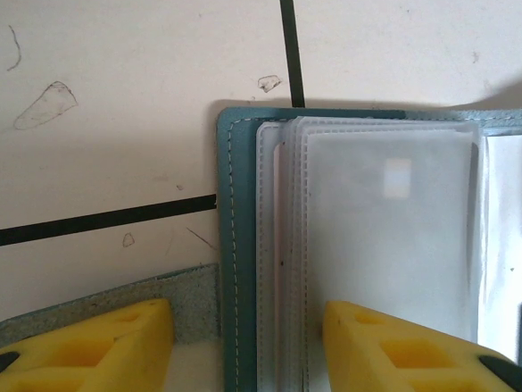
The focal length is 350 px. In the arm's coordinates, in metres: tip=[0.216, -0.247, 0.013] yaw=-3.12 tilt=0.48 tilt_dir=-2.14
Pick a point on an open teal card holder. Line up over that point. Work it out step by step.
Open teal card holder: at (235, 240)
Where the gripper would land: (244, 313)
Offset right in the picture ≈ -0.002 m
Offset up in the picture ≈ 0.020 m
Picture right, in the arm's axes = (cos(yaw), sin(yaw)) = (cos(-3.12), sin(-3.12)) = (-1.000, -0.022)
Picture up, in the arm's axes = (-sin(yaw), cos(yaw)) = (0.022, -1.000)
Move = offset right × picture right + offset up × picture up = -0.002 × (-1.000, -0.022) + 0.020 × (0.022, -1.000) = (0.002, -0.020) m
New position = tip + move = (0.216, -0.247) + (0.002, -0.020) = (0.218, -0.267) m
Distance to move = √(0.002² + (-0.020)²) = 0.02010 m
Already lined up (within 0.02 m)? 0.02010 ≥ 0.02, so no
